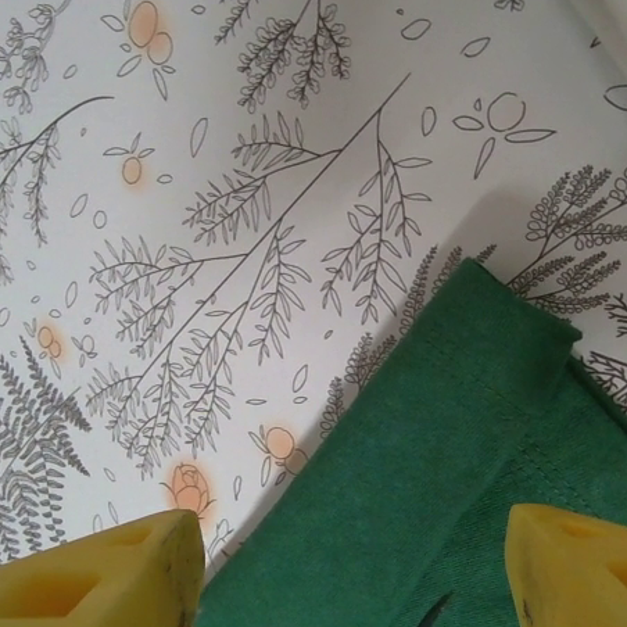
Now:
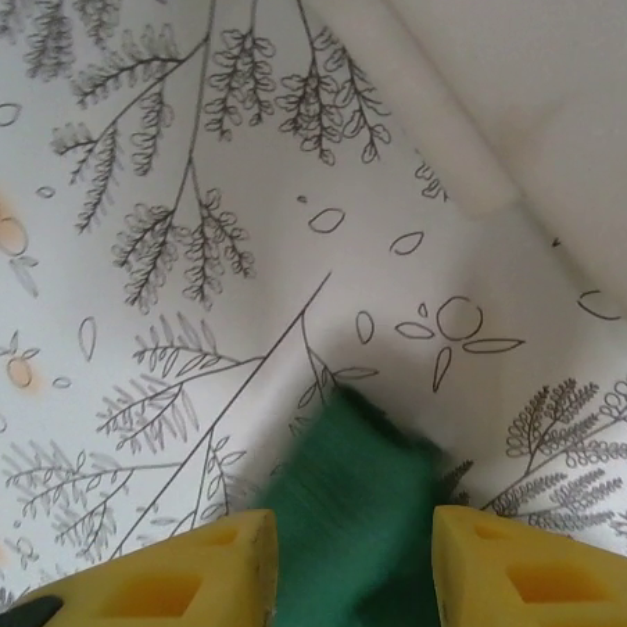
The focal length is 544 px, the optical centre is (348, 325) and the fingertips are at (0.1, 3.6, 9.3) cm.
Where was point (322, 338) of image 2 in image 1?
[391, 131]
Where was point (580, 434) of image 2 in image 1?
[590, 218]
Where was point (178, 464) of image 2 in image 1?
[243, 254]
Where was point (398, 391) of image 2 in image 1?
[445, 179]
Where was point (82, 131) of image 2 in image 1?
out of view
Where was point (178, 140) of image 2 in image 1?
out of view
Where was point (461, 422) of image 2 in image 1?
[492, 207]
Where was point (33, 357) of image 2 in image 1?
[148, 155]
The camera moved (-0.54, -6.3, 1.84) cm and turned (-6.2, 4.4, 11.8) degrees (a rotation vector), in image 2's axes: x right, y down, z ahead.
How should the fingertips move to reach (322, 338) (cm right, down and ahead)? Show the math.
Match in image 1: (391, 131)
Lens distortion: small
With the camera's turn undone = (391, 131) rotated by (6.2, -4.4, -11.8) degrees = (302, 62)
Disparity in y = 62 - 338 = -276 px
Pixels from centre = 62 - 325 = -263 px
Depth = (focal length · move down - pixels from centre · move ahead) / disparity = (544 · (-6.3) - (-263) · 1.84) / (-276) = (-3427.2 - (-483.92)) / (-276) = -2943.28 / (-276) = 10.7 cm
Right of the camera = (x - centre x) · depth / focal length = (322 - 348) · 10.7 / 544 = -0.5 cm
Down from the camera = (y - centre y) · depth / focal length = (338 - 325) · 10.7 / 544 = 0.3 cm
Offset = (right, down, depth) - fingertips = (-0.5, 0.3, 10.7) - (0.1, 3.6, 9.3) = (-0.6, -3.3, 1.4) cm
Between the fingers? no
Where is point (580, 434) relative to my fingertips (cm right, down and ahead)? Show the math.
Match in image 1: (590, 218)
Lens distortion: small
With the camera's turn undone = (590, 218) rotated by (6.2, -4.4, -11.8) degrees = (516, 116)
Disparity in y = 116 - 434 = -318 px
Pixels from centre = 116 - 325 = -209 px
Depth = (focal length · move down - pixels from centre · move ahead) / disparity = (544 · (-6.3) - (-209) · 1.84) / (-318) = (-3427.2 - (-384.56)) / (-318) = -3042.64 / (-318) = 9.6 cm
Right of the camera = (x - centre x) · depth / focal length = (580 - 348) · 9.6 / 544 = 4.1 cm
Down from the camera = (y - centre y) · depth / focal length = (434 - 325) · 9.6 / 544 = 1.9 cm
Offset = (right, down, depth) - fingertips = (4.1, 1.9, 9.6) - (0.1, 3.6, 9.3) = (4.0, -1.7, 0.3) cm
Between the fingers? maybe
